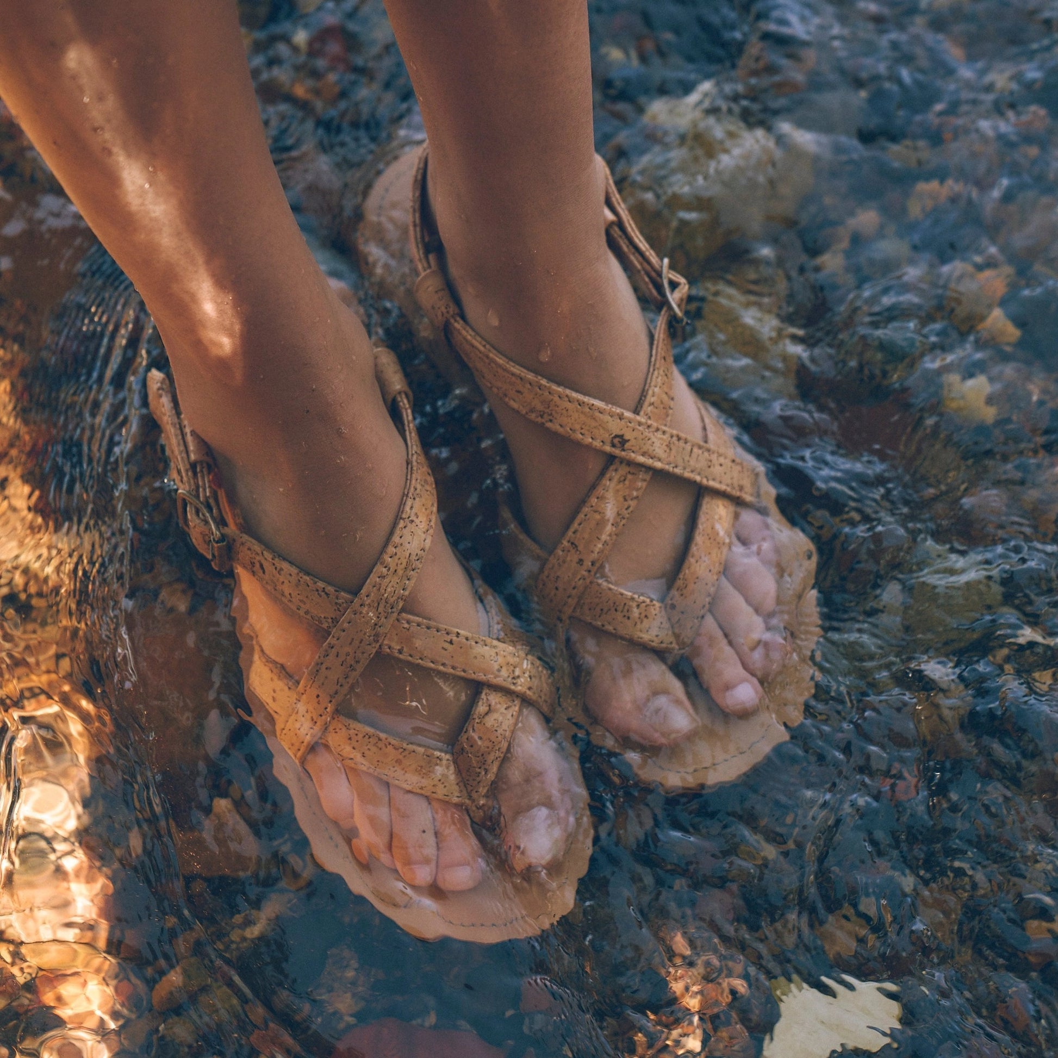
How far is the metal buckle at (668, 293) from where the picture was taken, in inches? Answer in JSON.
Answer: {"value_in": 15.7}
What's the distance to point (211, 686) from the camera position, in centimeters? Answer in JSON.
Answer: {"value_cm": 39.0}
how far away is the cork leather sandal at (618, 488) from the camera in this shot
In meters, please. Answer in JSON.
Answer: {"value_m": 0.380}
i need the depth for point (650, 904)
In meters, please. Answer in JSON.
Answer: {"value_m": 0.361}
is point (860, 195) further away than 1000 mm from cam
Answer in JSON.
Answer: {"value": false}
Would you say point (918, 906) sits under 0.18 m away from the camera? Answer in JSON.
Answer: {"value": false}
